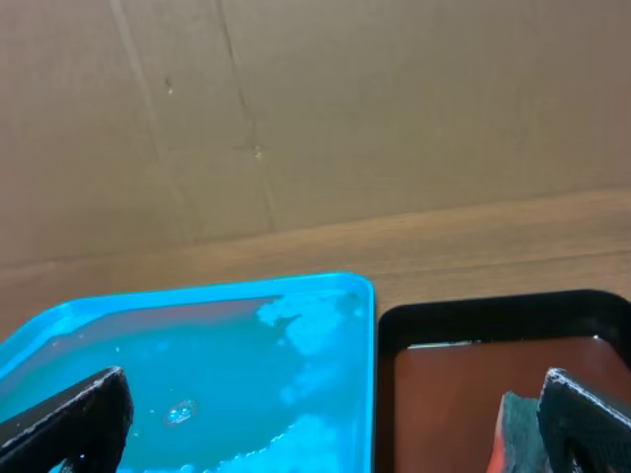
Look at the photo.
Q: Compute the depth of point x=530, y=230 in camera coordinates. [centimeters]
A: Approximately 50.4 centimeters.
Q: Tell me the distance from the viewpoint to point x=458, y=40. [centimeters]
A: It's roughly 52.1 centimeters from the lens.
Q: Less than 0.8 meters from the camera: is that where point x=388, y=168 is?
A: yes
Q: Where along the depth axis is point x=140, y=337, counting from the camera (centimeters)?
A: It's roughly 46.6 centimeters from the lens.
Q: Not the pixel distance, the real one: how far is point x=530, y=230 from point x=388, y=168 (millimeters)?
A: Roughly 204 millimeters in a straight line.
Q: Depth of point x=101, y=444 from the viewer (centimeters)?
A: I'd estimate 8.7 centimeters.
